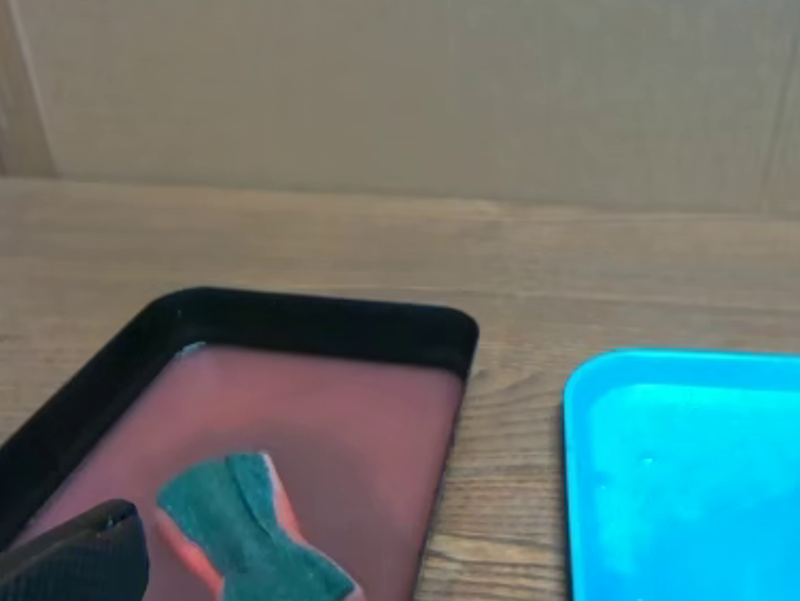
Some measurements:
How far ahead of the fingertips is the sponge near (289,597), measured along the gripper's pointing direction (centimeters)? 9.6 cm
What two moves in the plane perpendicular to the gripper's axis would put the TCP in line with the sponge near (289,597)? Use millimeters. left by 66 mm, down by 126 mm
